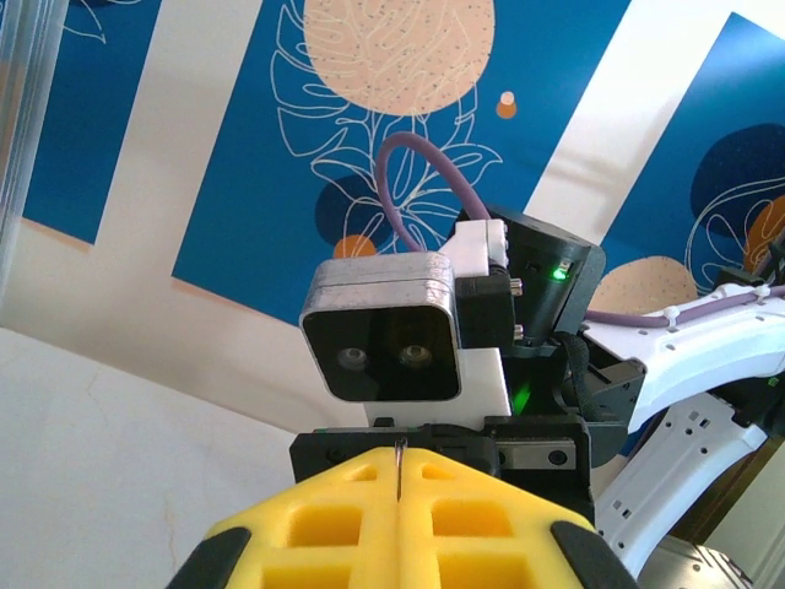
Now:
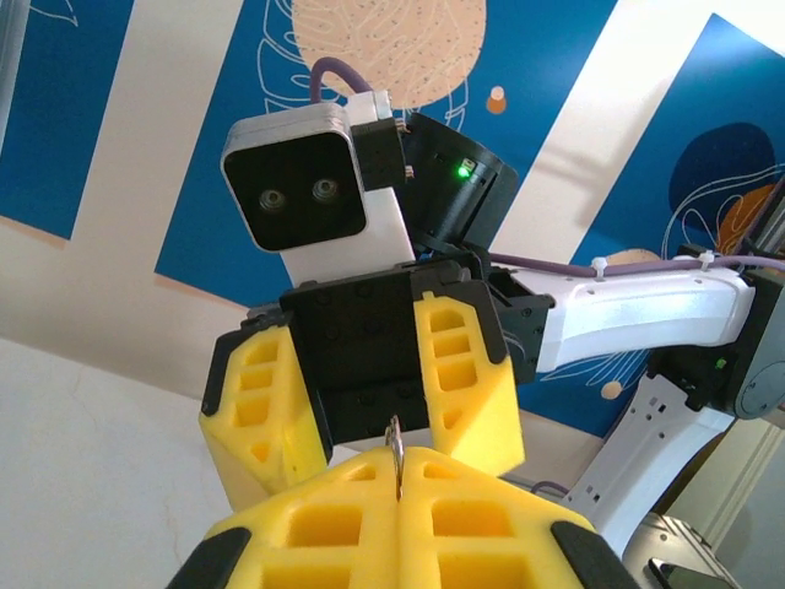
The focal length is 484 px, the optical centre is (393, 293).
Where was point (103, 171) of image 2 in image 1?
[125, 178]
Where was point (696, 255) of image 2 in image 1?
moved
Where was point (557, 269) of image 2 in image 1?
moved
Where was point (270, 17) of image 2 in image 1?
[283, 29]
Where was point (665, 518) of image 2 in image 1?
[700, 548]
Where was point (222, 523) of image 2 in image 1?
on the gripper
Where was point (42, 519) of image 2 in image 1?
[44, 507]
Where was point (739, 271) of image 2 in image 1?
moved
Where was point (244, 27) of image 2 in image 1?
[258, 40]
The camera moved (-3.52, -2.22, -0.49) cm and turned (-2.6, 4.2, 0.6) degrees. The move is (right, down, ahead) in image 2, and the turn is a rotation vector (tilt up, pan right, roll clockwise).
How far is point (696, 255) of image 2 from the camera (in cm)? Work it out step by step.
Same point in image 1: it moved, so can't triangulate
Depth by eye ≈ 38.8 cm
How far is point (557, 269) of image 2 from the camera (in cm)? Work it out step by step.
Same point in image 1: it moved, so can't triangulate
Depth by eye ≈ 34.5 cm
